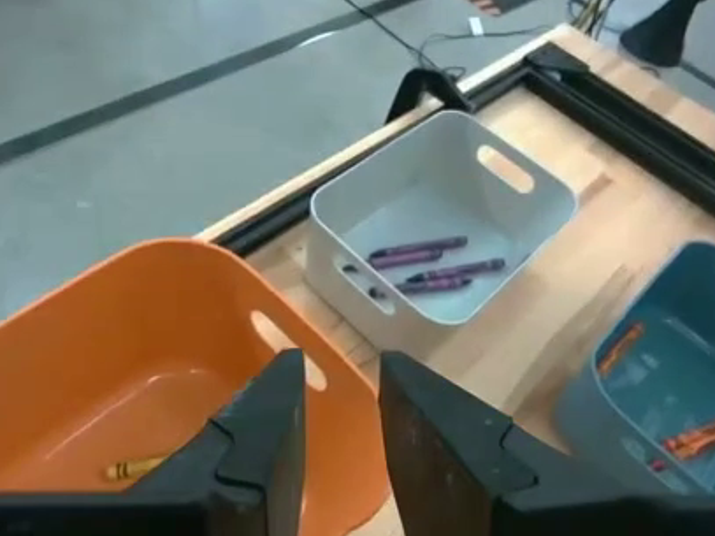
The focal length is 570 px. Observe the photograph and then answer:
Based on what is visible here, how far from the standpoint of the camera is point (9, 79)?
167.9 centimetres

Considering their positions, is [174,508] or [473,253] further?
[473,253]

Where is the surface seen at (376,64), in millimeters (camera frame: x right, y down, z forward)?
(65, -756, 2139)

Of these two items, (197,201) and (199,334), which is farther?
(197,201)

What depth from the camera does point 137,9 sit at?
6.657 feet

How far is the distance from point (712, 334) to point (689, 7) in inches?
97.74

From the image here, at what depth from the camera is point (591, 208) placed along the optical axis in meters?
0.603

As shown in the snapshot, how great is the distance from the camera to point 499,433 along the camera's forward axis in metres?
0.074

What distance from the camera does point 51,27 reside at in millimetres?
1866

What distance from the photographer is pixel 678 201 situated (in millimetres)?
638

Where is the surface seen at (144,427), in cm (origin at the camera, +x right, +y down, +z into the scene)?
(-13.9, 10.5, 35.7)

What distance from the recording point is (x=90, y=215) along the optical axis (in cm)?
145.4

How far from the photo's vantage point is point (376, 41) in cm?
223.4

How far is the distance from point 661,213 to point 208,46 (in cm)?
176.6

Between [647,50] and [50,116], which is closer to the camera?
[50,116]

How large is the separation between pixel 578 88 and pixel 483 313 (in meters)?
0.369

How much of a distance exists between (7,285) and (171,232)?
42.0 cm
